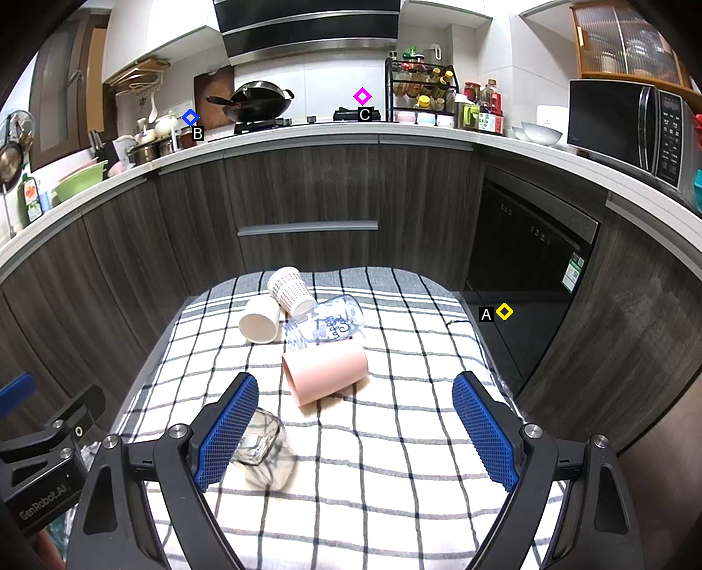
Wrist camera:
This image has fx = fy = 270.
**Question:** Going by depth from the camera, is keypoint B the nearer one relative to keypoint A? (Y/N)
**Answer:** N

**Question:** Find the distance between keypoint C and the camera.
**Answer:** 1185 millimeters

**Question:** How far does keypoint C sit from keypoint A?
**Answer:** 1321 millimeters

